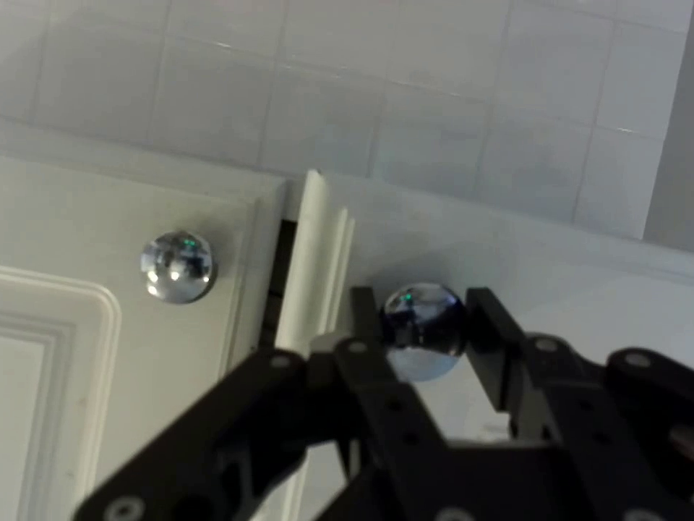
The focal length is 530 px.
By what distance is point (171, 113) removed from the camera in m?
0.524

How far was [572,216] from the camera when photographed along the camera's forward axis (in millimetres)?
572

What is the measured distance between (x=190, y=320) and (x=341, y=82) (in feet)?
1.231

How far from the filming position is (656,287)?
182 millimetres

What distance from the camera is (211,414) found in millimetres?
99

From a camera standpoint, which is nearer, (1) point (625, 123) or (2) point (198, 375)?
(2) point (198, 375)

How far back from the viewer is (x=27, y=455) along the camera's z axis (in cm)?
22.8

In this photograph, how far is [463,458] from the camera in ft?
0.294

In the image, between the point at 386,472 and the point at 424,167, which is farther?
the point at 424,167

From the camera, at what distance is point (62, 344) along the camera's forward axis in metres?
0.226

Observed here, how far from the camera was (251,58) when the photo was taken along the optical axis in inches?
20.73

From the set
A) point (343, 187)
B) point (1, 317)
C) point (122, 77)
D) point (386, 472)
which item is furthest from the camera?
point (122, 77)

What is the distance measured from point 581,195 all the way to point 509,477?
1.777 feet

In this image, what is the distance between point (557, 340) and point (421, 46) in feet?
1.557

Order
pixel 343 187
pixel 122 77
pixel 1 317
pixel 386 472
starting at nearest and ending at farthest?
pixel 386 472 → pixel 343 187 → pixel 1 317 → pixel 122 77

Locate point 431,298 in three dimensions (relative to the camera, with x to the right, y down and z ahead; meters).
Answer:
(0.025, 0.012, 0.161)

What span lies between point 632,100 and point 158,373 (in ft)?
1.817

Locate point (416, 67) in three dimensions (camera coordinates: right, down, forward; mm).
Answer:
(70, -197, 542)

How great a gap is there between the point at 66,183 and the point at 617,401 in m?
0.215

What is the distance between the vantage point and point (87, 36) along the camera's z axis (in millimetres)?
511

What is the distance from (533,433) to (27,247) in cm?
21.0

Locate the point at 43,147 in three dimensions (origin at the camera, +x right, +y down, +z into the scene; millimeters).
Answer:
(-129, -48, 220)

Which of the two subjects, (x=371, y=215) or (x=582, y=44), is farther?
(x=582, y=44)
